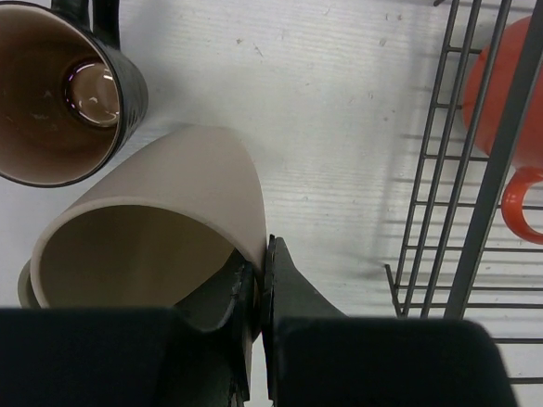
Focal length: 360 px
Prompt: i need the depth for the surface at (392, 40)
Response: 21.5cm

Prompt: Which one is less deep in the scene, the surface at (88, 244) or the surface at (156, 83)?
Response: the surface at (88, 244)

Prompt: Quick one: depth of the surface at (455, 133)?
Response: 23.5cm

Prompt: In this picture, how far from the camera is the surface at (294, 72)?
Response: 21.8cm

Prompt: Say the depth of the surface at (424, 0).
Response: 20.9cm

